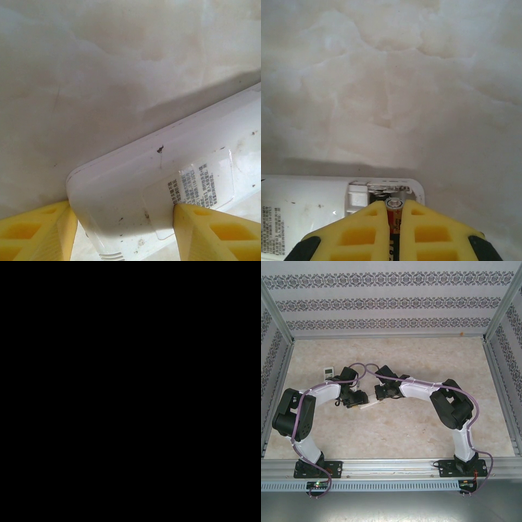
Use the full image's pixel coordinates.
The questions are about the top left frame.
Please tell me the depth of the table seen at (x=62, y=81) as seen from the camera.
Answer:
approx. 74 mm
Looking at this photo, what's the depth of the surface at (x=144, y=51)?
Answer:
approx. 81 mm
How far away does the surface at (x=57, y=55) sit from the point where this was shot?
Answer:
approx. 71 mm
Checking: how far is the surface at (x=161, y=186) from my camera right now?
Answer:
approx. 83 mm
